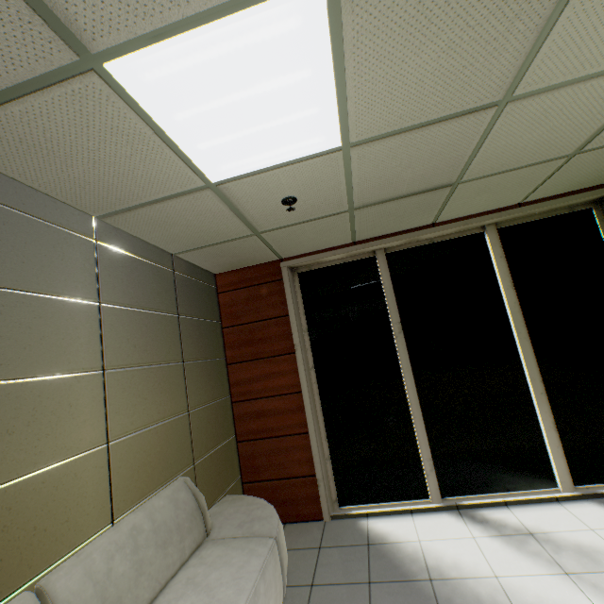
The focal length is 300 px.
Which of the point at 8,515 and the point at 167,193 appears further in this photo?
the point at 167,193

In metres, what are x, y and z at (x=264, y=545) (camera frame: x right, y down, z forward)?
(-0.29, 1.87, 2.33)

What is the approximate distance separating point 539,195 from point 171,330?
173 inches

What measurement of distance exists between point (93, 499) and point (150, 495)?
21.3 inches

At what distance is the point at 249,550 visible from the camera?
2262 millimetres

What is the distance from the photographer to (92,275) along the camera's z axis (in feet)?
7.41

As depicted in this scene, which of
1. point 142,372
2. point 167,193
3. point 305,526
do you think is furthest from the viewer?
point 305,526

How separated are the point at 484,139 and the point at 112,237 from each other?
120 inches

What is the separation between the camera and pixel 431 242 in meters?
3.96

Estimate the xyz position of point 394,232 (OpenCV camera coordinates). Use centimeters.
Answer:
(119, -90, 391)

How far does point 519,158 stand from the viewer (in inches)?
102

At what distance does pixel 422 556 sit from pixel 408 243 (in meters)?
3.35

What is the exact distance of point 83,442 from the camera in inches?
75.9

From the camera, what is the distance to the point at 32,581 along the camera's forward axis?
1.52 m

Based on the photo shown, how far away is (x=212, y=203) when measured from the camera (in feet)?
8.06

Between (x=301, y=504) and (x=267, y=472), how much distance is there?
1.81 ft

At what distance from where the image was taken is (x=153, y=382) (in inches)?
105

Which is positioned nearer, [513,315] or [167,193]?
[167,193]

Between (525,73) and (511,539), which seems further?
(511,539)

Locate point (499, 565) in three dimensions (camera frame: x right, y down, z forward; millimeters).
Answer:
(1632, 2177, 2492)

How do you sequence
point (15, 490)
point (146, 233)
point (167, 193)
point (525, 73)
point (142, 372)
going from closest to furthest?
1. point (15, 490)
2. point (525, 73)
3. point (167, 193)
4. point (142, 372)
5. point (146, 233)

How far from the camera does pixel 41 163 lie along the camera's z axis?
1731 millimetres

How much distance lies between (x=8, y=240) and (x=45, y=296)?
365 mm
